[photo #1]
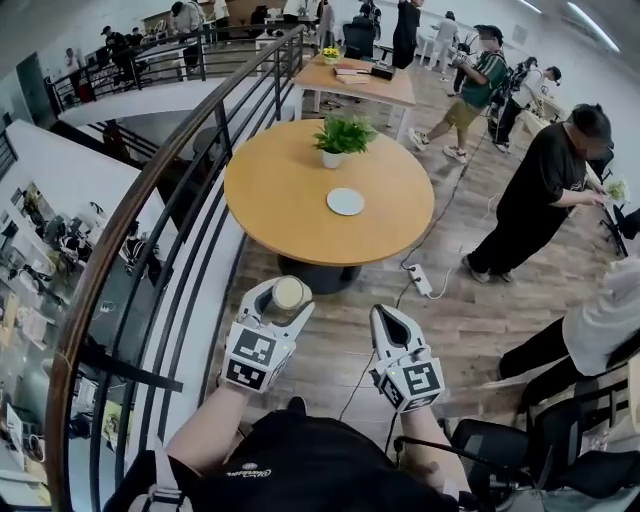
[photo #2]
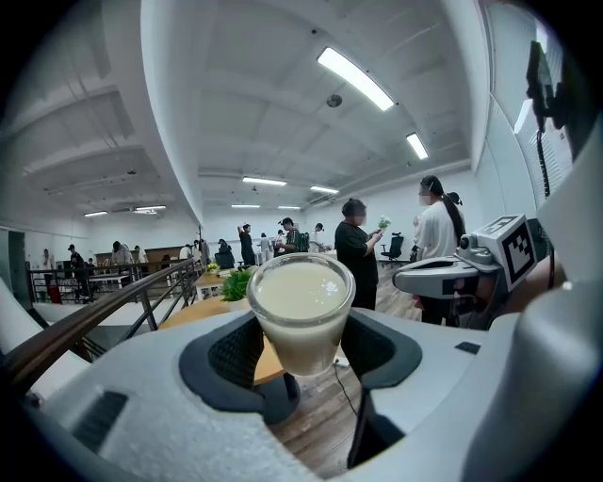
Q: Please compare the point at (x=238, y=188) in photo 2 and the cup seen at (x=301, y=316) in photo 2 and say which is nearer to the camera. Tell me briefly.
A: Looks like the cup seen at (x=301, y=316) in photo 2.
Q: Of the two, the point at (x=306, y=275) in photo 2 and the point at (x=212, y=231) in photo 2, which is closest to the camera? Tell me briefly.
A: The point at (x=306, y=275) in photo 2, I think.
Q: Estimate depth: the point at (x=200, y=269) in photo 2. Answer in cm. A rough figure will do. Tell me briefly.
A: Approximately 299 cm.
